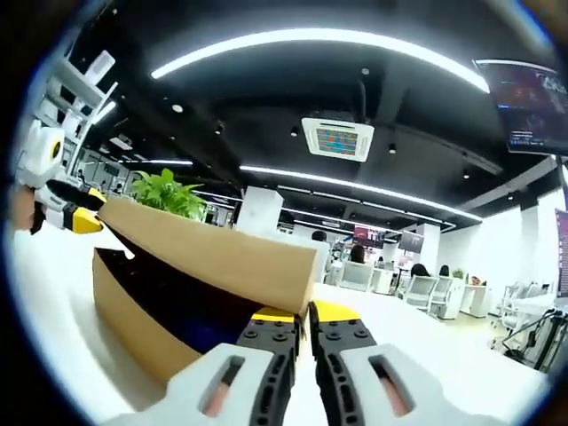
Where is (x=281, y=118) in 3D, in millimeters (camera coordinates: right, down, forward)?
(-253, -1478, 2528)

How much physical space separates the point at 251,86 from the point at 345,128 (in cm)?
136.0

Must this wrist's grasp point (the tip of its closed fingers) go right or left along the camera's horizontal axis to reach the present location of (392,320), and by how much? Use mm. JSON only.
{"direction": "right", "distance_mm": 292}

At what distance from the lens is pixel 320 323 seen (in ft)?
0.253

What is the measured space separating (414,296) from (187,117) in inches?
188.39

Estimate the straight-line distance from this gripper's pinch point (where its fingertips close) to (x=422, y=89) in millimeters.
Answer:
2408

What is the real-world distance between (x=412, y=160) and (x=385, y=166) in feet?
1.821

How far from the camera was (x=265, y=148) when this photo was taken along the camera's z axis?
11.303 feet

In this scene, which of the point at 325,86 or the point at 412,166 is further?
the point at 412,166

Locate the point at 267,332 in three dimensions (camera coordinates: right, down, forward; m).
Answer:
(-0.013, 0.049, 0.067)

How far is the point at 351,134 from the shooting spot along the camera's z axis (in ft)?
7.388

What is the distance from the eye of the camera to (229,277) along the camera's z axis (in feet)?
0.318

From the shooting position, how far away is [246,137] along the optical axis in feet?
10.308

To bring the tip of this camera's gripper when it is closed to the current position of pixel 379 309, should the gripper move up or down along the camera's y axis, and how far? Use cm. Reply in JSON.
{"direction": "down", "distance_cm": 30.6}

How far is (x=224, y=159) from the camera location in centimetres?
413.1

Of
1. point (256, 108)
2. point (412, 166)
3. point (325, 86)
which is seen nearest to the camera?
point (325, 86)

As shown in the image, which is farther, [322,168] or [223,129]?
[322,168]

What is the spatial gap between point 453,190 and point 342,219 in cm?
333.4

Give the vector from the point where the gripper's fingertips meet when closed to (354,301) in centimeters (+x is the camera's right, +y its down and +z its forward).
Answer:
(22.4, 30.1, 57.8)

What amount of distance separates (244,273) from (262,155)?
393.0 cm

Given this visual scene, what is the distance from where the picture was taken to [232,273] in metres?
0.098

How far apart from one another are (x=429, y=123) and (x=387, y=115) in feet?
2.039

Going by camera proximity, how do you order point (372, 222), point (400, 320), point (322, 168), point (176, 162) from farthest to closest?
point (372, 222) > point (176, 162) > point (322, 168) > point (400, 320)

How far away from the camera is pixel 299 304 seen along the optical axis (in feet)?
0.287

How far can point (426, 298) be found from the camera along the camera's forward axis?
2.052 m

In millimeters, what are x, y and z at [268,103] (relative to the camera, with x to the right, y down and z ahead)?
(-420, -1582, 2239)
